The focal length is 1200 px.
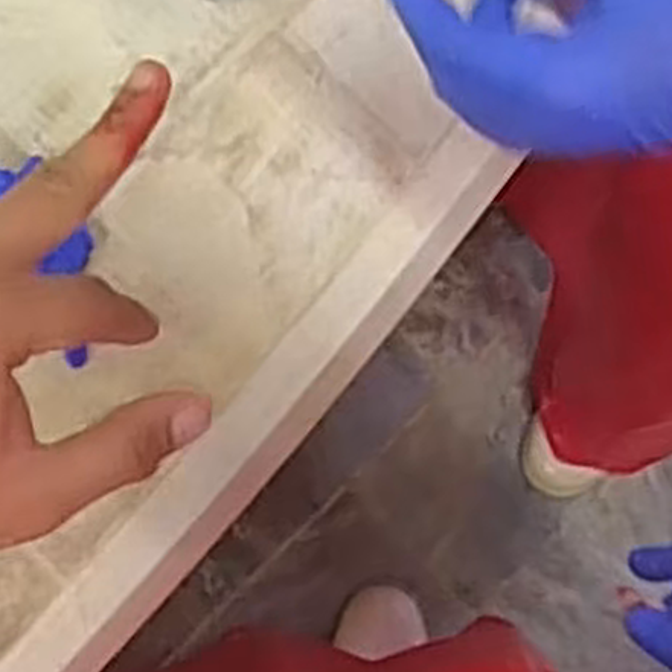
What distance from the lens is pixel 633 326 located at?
1.120 metres

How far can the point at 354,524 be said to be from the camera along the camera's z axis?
141.3 cm

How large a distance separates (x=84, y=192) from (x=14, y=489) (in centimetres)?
9.1

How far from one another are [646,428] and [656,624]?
0.636 meters

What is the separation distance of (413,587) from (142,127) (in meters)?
1.101

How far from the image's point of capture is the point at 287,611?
4.594ft

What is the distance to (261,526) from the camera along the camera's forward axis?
55.10 inches

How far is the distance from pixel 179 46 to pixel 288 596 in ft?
2.642

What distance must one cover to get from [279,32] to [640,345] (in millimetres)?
511

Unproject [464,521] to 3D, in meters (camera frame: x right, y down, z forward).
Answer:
(0.143, 0.211, 1.411)

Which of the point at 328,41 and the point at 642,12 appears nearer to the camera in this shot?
the point at 642,12

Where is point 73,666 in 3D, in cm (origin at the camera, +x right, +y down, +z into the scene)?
(-15.7, 19.6, 71.5)

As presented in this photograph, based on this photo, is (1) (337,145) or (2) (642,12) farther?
(1) (337,145)

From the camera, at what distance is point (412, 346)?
1429mm

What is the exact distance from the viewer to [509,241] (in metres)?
1.432

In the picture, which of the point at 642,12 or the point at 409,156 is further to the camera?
the point at 409,156

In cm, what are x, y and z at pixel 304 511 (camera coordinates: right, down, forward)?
(-3.9, 20.2, 141.0)

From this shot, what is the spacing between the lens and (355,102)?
2.521 feet

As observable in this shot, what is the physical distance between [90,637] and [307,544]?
27.60 inches

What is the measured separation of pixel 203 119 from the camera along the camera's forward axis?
756mm

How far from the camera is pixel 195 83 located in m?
0.760
